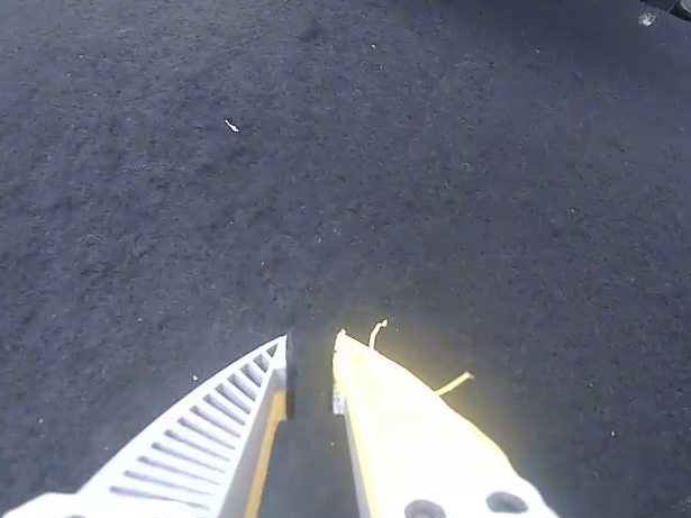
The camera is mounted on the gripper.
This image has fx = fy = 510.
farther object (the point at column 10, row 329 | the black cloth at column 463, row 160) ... The black cloth at column 463, row 160
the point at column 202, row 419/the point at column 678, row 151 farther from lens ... The point at column 678, row 151
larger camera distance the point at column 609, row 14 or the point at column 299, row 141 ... The point at column 609, row 14
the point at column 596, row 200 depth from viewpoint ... 0.248m
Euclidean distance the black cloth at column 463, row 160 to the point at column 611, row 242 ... 0.077m
